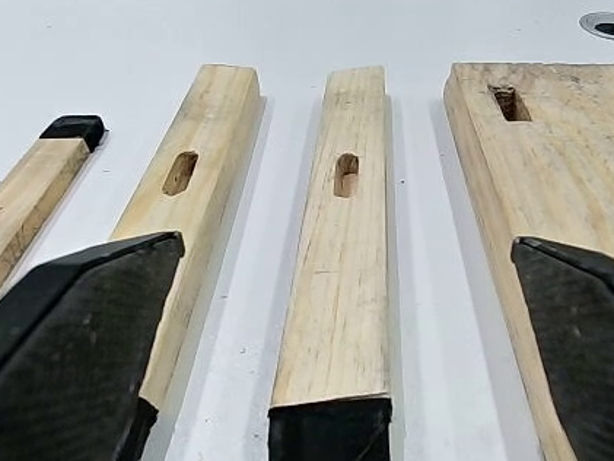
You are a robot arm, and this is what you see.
Query: how far is point (490, 445) from point (479, 384) in real life
Report lengths in meters. Use a full sentence.
Result: The distance of point (479, 384) from point (490, 445) is about 0.020 m.
Query: is point (479, 384) more distant from the lens than point (584, 174)
(yes/no)
Result: No
Query: how much farther is point (318, 0) compared to point (403, 363)
Report lengths in meters. Use a full sentence.
Result: The offset in depth of point (318, 0) relative to point (403, 363) is 0.246 m.
Query: Say the depth of point (413, 293). Report lengths in meters. Use a full sentence.
Result: The depth at point (413, 293) is 0.175 m.
Query: Roughly how far is point (318, 0) from point (403, 363) in the actual scene? Report lengths in meters. Use a full sentence.
Result: From point (318, 0) to point (403, 363) it is 0.357 m.
Query: Find the depth of point (168, 334). Report lengths in meters. Use a full sentence.
Result: Looking through the camera, point (168, 334) is about 0.152 m away.
Query: Give me the depth of point (490, 445). Report lengths in meters. Use a full sentence.
Result: The camera sees point (490, 445) at a depth of 0.134 m.
